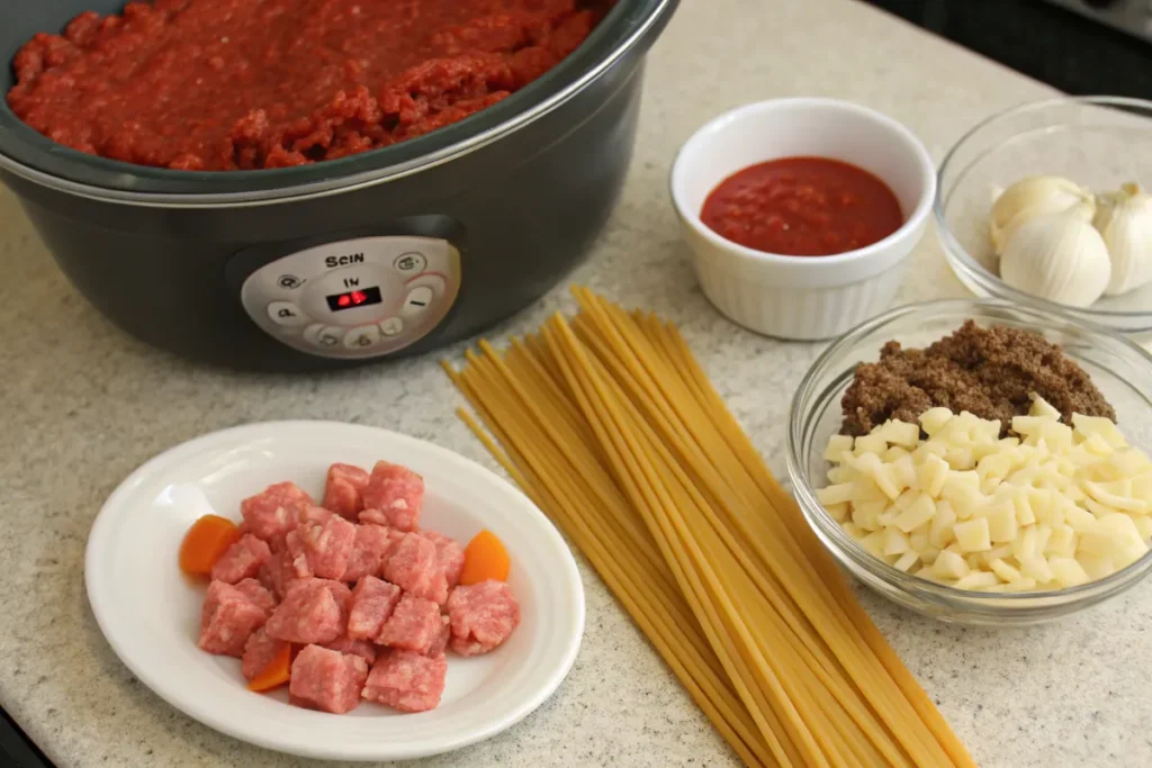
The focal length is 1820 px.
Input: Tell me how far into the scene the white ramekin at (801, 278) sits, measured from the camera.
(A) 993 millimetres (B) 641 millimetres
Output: B
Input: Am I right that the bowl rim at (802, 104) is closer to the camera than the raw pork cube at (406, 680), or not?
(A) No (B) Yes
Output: A
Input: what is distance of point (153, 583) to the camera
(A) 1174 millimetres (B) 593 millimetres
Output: B
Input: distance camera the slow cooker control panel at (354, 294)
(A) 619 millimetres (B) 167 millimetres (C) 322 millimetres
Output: A
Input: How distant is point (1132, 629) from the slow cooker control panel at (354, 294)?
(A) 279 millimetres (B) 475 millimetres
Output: A
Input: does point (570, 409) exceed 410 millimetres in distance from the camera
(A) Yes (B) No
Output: A
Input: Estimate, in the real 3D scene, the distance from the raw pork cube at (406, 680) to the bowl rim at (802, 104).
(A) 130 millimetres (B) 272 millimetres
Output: B
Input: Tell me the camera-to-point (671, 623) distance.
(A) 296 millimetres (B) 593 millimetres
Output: B
